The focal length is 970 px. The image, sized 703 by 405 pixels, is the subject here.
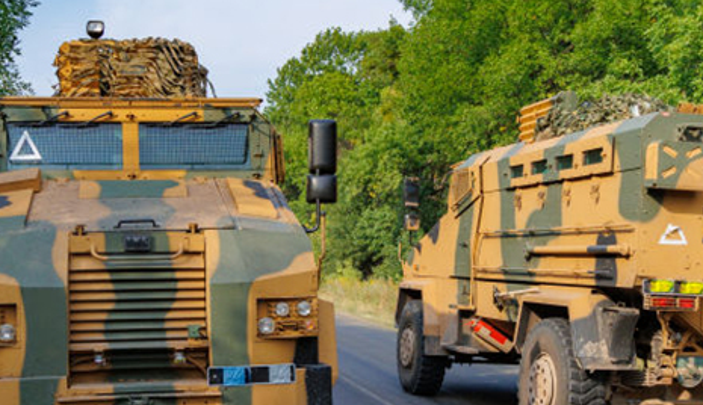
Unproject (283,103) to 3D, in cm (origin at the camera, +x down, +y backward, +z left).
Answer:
(-563, -5486, 389)

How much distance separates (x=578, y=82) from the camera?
2294 centimetres

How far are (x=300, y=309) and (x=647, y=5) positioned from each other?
62.2 ft

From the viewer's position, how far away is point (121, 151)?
737cm

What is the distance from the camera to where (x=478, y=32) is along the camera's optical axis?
82.2 ft

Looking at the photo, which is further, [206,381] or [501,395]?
[501,395]

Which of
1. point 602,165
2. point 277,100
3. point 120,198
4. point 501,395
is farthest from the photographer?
point 277,100

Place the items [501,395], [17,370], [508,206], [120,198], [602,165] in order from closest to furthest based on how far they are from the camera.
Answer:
[17,370], [120,198], [602,165], [508,206], [501,395]

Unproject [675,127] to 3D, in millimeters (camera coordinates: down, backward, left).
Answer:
(-567, -7400, -2450)

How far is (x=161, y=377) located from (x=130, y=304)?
0.48 m

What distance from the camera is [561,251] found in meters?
8.75

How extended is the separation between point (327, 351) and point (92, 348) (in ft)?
4.71

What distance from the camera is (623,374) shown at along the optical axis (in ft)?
27.1

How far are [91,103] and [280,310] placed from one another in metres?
2.63

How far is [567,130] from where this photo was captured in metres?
9.65

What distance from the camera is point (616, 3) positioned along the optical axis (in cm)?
2267

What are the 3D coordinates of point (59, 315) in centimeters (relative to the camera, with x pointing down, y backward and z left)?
(66, -558, 170)

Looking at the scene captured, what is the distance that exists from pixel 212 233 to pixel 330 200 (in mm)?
1265

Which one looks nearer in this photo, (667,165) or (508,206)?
(667,165)

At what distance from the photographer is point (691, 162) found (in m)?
7.39

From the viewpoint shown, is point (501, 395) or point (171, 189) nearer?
point (171, 189)

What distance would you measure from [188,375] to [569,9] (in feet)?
66.2

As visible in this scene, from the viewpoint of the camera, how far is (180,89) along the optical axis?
10.2 meters
